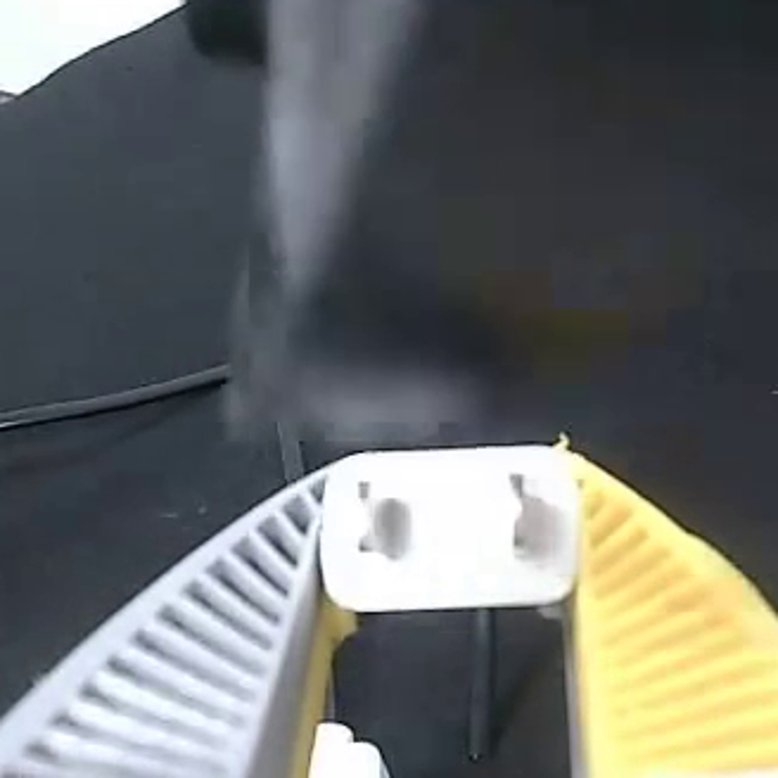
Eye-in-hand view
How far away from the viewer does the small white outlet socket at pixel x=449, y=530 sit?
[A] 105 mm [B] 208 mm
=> A
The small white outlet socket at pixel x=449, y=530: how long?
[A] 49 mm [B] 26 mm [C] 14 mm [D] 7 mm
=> B
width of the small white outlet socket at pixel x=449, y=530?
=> 15 mm.
